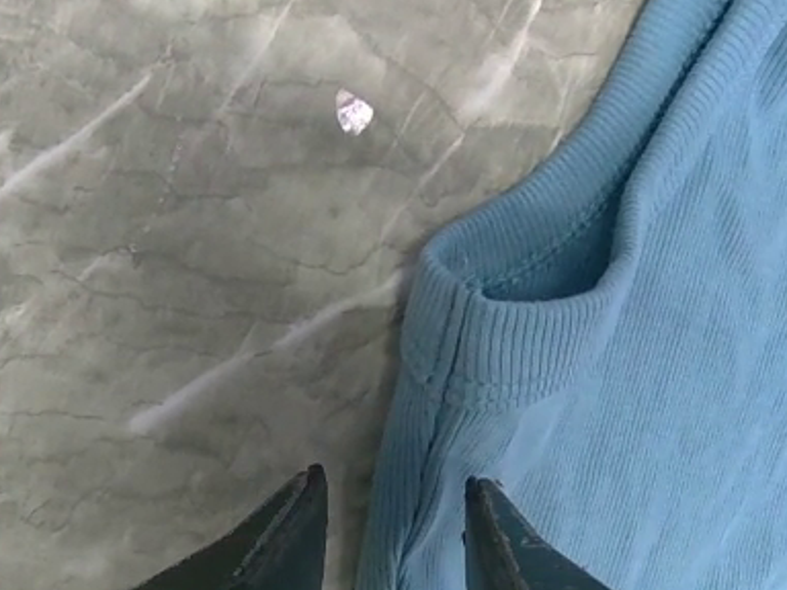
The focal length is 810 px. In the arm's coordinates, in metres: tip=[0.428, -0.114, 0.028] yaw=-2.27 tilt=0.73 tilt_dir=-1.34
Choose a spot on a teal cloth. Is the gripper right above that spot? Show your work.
Teal cloth: pixel (759, 345)
Where the gripper would land: (373, 473)
Offset right in the picture ≈ 0.104 m
Offset up in the picture ≈ 0.015 m
Picture right, in the arm's axes = (cos(yaw), sin(yaw)) = (cos(-2.27), sin(-2.27)) = (-0.644, -0.765)
Picture up, in the arm's axes = (-sin(yaw), cos(yaw)) = (0.765, -0.644)
Move = offset right * picture right + offset up * picture up = 0.104 * (-0.644, -0.765) + 0.015 * (0.765, -0.644) = (-0.056, -0.089) m
Target = tip + move = (0.428, -0.114) + (-0.056, -0.089) = (0.372, -0.203) m
Distance to move = sqrt((-0.056)^2 + (-0.089)^2) = 0.105 m
Lined up (within 0.02 m)? 0.105 >= 0.02, so no
